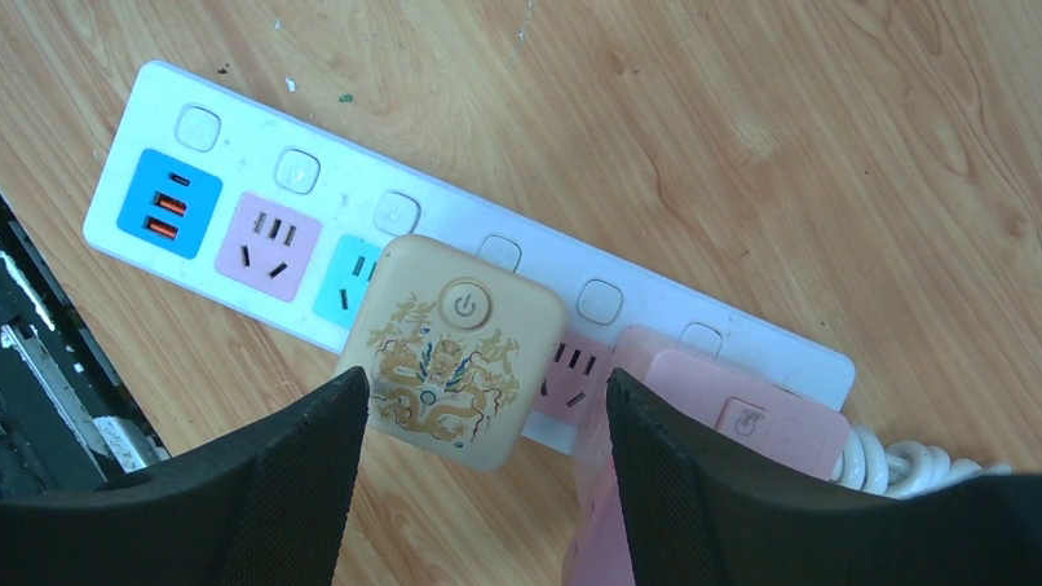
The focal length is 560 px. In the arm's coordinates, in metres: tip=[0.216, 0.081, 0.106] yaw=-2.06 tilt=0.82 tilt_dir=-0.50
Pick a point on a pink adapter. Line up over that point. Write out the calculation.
Pink adapter: at (789, 427)
Going straight down, the gripper lands at: (486, 376)
Offset right in the picture ≈ 0.083 m
Offset up in the picture ≈ -0.014 m
Picture right, in the arm's axes = (cos(yaw), sin(yaw)) = (cos(-2.06), sin(-2.06)) = (-0.470, -0.883)
Picture up, in the arm's axes = (-sin(yaw), cos(yaw)) = (0.883, -0.470)
Move = offset right × picture right + offset up × picture up = 0.083 × (-0.470, -0.883) + (-0.014) × (0.883, -0.470) = (-0.051, -0.067) m
Target = tip + move = (0.216, 0.081) + (-0.051, -0.067) = (0.165, 0.014) m
Distance to move = √((-0.051)² + (-0.067)²) = 0.084 m
Lined up before moving (within 0.02 m)? 0.084 ≥ 0.02, so no
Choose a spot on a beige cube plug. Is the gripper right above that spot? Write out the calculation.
Beige cube plug: at (462, 324)
Going straight down, the gripper lands at: (486, 376)
Offset right in the picture ≈ -0.007 m
Offset up in the picture ≈ 0.015 m
Picture right, in the arm's axes = (cos(yaw), sin(yaw)) = (cos(-2.06), sin(-2.06)) = (-0.470, -0.883)
Picture up, in the arm's axes = (-sin(yaw), cos(yaw)) = (0.883, -0.470)
Move = offset right × picture right + offset up × picture up = -0.007 × (-0.470, -0.883) + 0.015 × (0.883, -0.470) = (0.017, -0.001) m
Target = tip + move = (0.216, 0.081) + (0.017, -0.001) = (0.233, 0.080) m
Distance to move = √(0.017² + (-0.001)²) = 0.017 m
Lined up (within 0.02 m)? 0.017 < 0.02, so yes
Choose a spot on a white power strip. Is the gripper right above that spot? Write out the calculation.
White power strip: at (233, 158)
Going straight down, the gripper lands at: (486, 376)
Offset right in the picture ≈ -0.098 m
Offset up in the picture ≈ 0.074 m
Picture right, in the arm's axes = (cos(yaw), sin(yaw)) = (cos(-2.06), sin(-2.06)) = (-0.470, -0.883)
Picture up, in the arm's axes = (-sin(yaw), cos(yaw)) = (0.883, -0.470)
Move = offset right × picture right + offset up × picture up = -0.098 × (-0.470, -0.883) + 0.074 × (0.883, -0.470) = (0.111, 0.052) m
Target = tip + move = (0.216, 0.081) + (0.111, 0.052) = (0.327, 0.133) m
Distance to move = √(0.111² + 0.052²) = 0.123 m
Lined up (within 0.02 m)? 0.123 ≥ 0.02, so no
